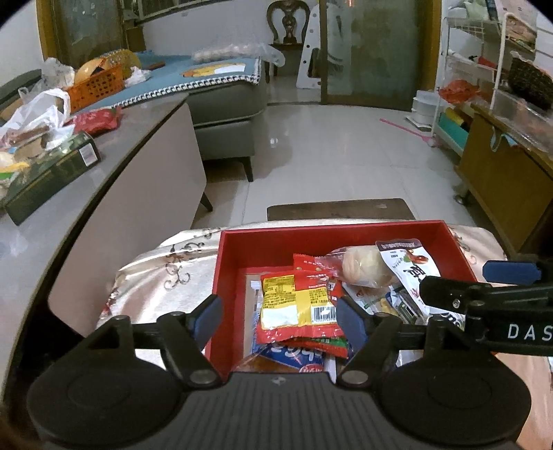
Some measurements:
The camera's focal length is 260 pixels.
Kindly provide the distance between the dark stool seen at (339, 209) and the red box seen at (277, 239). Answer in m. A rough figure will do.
0.20m
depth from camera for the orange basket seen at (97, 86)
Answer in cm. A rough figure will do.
66cm
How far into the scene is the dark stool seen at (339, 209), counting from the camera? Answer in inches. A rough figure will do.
18in
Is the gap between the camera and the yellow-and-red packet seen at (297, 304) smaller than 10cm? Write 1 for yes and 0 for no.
0
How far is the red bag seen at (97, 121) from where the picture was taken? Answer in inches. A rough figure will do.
16in
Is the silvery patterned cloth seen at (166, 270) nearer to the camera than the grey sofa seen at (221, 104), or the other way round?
The silvery patterned cloth
